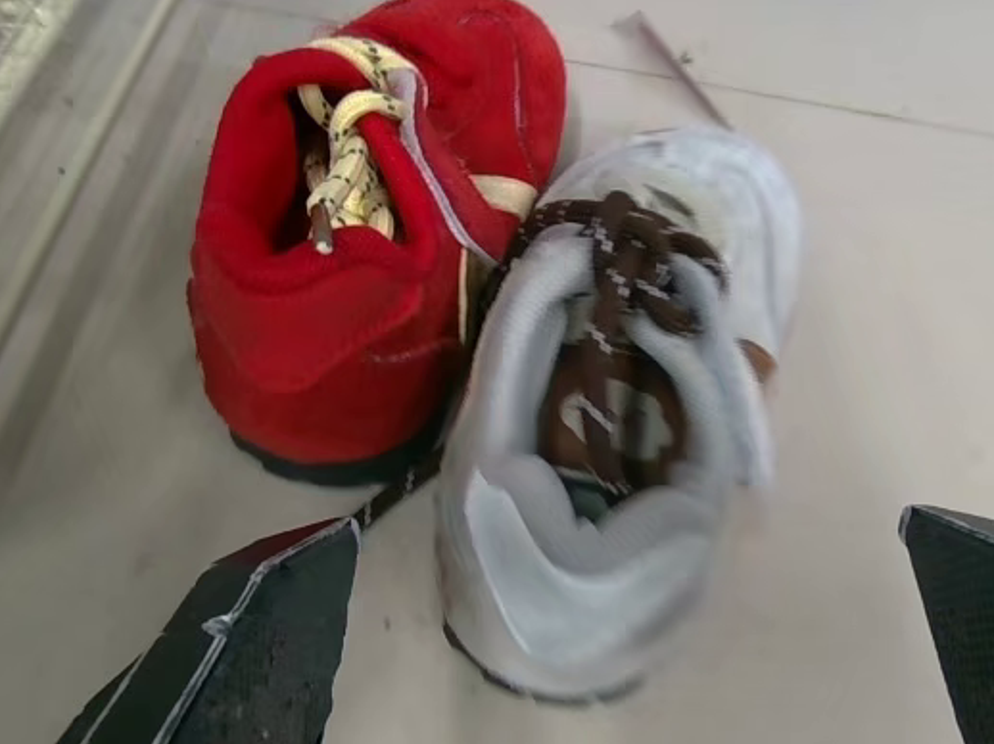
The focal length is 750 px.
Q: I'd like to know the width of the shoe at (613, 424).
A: 5.8cm
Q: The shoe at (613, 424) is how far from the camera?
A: 13.8cm
